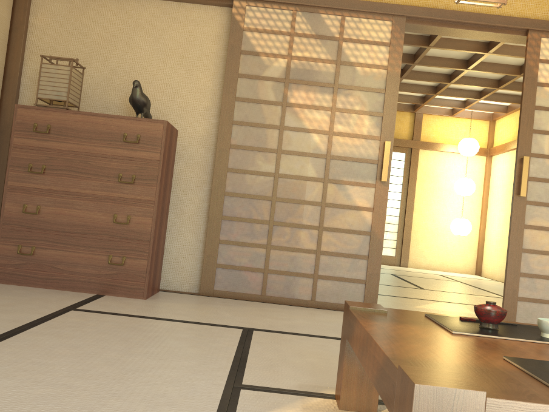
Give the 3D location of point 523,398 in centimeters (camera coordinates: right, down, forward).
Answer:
(45, 35, 98)

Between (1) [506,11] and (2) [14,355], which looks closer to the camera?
(2) [14,355]

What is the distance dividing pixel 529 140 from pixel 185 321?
2.86 meters

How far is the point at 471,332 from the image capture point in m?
1.60

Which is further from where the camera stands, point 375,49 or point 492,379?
point 375,49

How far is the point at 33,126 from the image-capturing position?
3.57 metres

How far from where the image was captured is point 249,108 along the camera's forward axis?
406 cm

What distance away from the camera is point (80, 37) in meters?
4.18

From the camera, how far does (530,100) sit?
4.04 meters

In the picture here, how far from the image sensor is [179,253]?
413 centimetres

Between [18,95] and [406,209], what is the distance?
7380 millimetres

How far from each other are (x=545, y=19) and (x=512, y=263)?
1920 millimetres

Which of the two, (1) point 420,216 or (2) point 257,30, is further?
(1) point 420,216

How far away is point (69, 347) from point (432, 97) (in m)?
7.88

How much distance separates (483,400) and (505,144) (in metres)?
9.16

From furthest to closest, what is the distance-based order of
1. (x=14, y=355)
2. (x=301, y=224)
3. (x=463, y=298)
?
(x=463, y=298) → (x=301, y=224) → (x=14, y=355)

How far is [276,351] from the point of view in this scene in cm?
254

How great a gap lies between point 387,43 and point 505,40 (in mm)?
984

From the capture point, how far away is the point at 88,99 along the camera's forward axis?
13.7 ft

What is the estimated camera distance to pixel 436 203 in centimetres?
1004

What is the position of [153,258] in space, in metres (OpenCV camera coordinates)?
(-0.81, 0.35, 3.63)

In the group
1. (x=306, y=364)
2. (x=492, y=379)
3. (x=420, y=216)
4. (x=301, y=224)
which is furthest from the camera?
(x=420, y=216)

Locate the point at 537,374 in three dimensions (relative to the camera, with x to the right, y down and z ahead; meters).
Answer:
(0.57, 0.36, 1.16)
